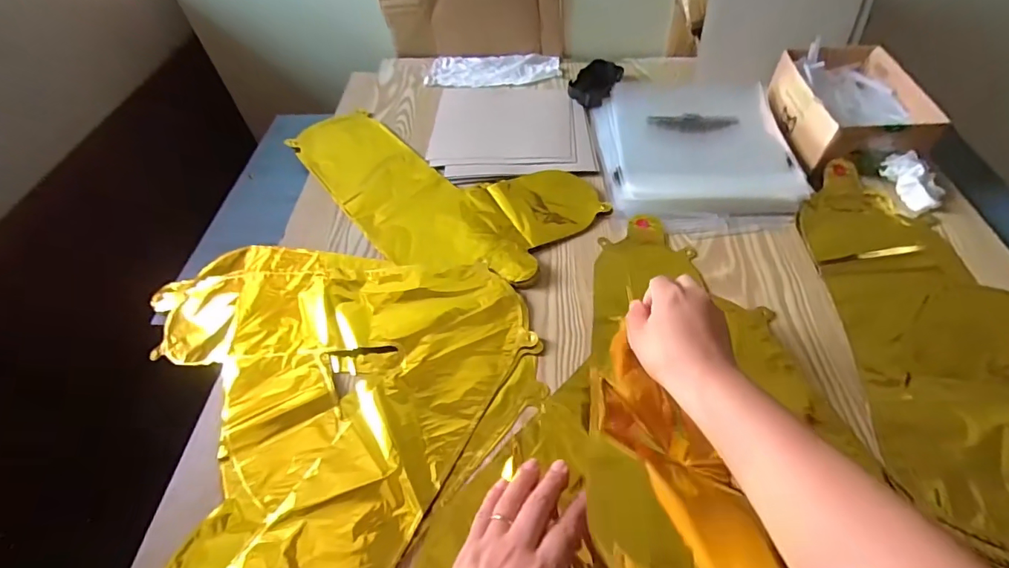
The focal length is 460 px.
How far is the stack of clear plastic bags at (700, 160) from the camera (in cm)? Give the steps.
Edge pixels: (597, 157), (798, 161)
Real span ≈ 25.7 cm
Apparent span = √((798 − 597)² + (161 − 157)²) = 201 px
Distance from the camera = focal length × real span / apparent span = 460 × 25.7 / 201 = 58.8 cm
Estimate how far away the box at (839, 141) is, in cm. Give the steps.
Edge pixels: (774, 118), (948, 118)
Real span ≈ 22.7 cm
Apparent span = 948 − 774 = 174 px
Distance from the camera = focal length × real span / apparent span = 460 × 22.7 / 174 = 60.0 cm
